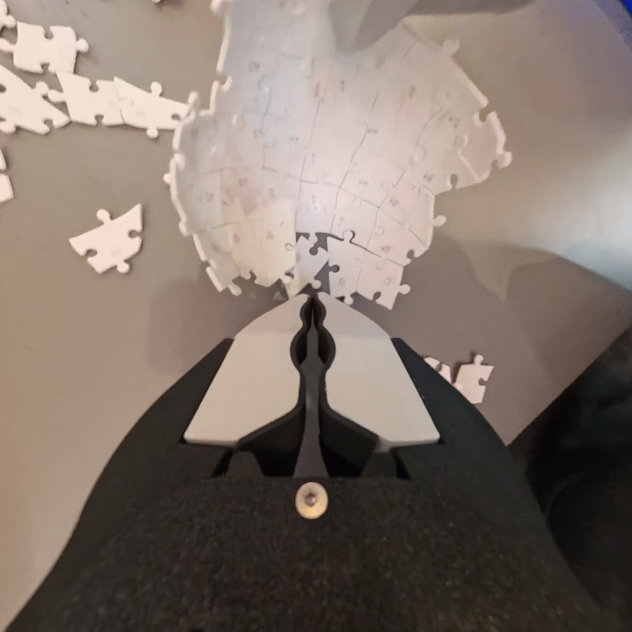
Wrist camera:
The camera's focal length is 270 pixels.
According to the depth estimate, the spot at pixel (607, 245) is 22.4 cm from the camera.
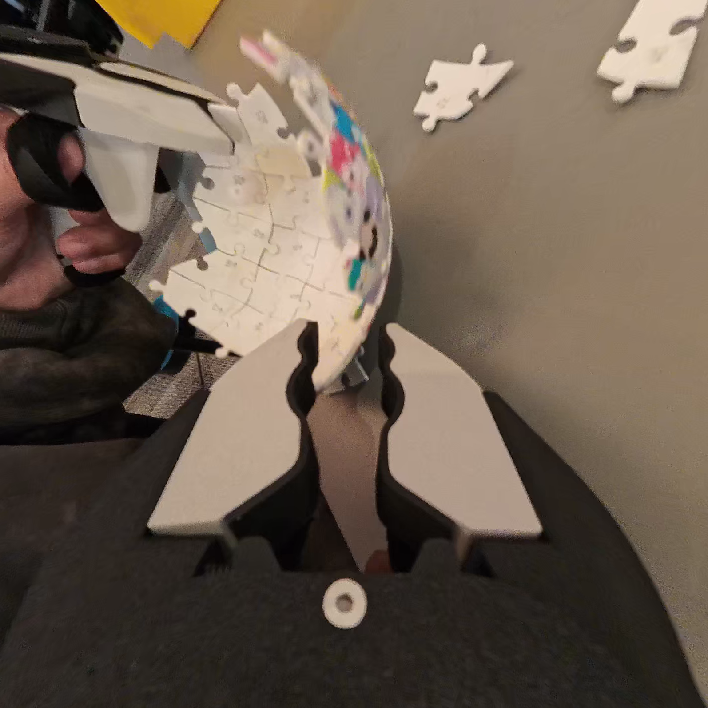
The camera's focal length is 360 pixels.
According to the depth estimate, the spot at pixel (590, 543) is 6.1 cm from the camera.
